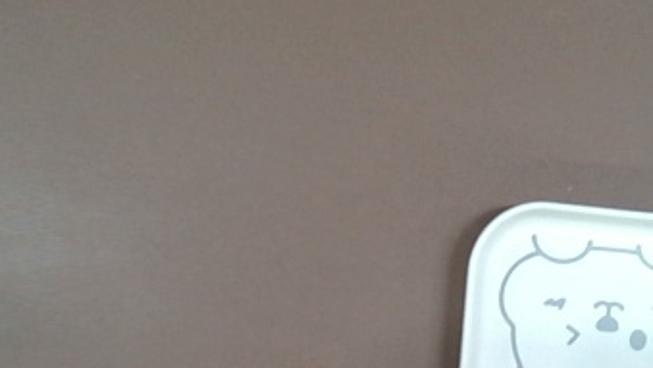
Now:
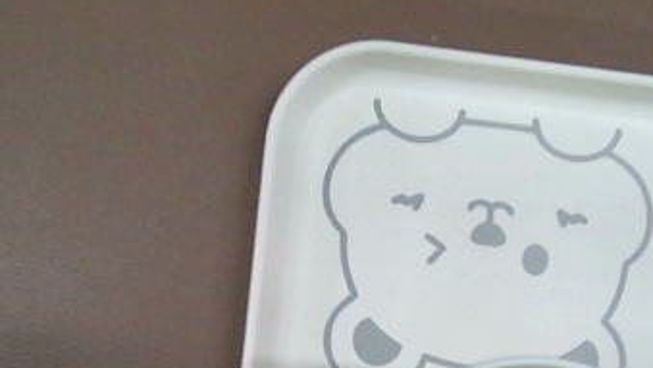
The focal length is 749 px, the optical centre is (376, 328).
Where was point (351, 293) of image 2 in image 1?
[518, 366]
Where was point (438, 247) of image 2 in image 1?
[574, 334]
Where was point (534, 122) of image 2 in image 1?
[637, 247]
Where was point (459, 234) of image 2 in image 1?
[588, 324]
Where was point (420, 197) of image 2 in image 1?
[563, 300]
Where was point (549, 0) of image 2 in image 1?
[647, 160]
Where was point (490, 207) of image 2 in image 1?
[608, 305]
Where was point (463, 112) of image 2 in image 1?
[590, 242]
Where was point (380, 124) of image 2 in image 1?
[536, 251]
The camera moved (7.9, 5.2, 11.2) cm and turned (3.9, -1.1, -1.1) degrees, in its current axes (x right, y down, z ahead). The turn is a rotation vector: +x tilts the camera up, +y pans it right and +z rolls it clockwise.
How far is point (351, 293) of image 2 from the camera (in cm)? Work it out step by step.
Same point in image 1: (518, 366)
Lens distortion: small
Corrected for the turn = (518, 366) rotated by (-3.9, 1.1, 1.1) degrees = (533, 421)
Shift in x = 533 − 351 = 182 px
Pixels from centre = 533 − 376 = 157 px
Depth = (focal length × move right − pixels from centre × move ahead) ÷ shift = (749 × 7.9 − 157 × 11.2) ÷ 182 = (5917.1 − 1758.4) ÷ 182 = 4158.7 ÷ 182 = 22.8 cm
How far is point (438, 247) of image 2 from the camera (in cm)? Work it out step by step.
Same point in image 1: (574, 334)
Lens distortion: small
Corrected for the turn = (574, 334) rotated by (-3.9, 1.1, 1.1) degrees = (589, 389)
Shift in x = 589 − 438 = 151 px
Pixels from centre = 589 − 376 = 213 px
Depth = (focal length × move right − pixels from centre × move ahead) ÷ shift = (749 × 7.9 − 213 × 11.2) ÷ 151 = (5917.1 − 2385.6) ÷ 151 = 3531.5 ÷ 151 = 23.4 cm
